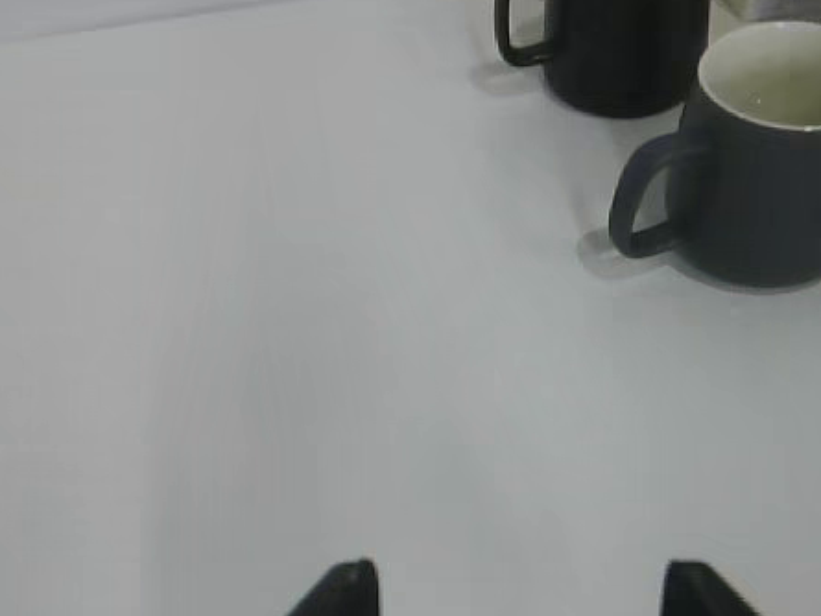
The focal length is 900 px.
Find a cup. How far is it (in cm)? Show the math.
Position in the image: (775, 161)
Opposite edges: (725, 281), (793, 23)
Size in pixels = √((793 − 725)² + (281 − 23)²) = 267 px
True size ≈ 11.3 cm
Depth = focal length × true size / size in pixels = 900 × 11.3 / 267 = 38.1 cm
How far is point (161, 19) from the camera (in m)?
0.593
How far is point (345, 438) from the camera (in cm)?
35.7
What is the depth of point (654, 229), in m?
0.400
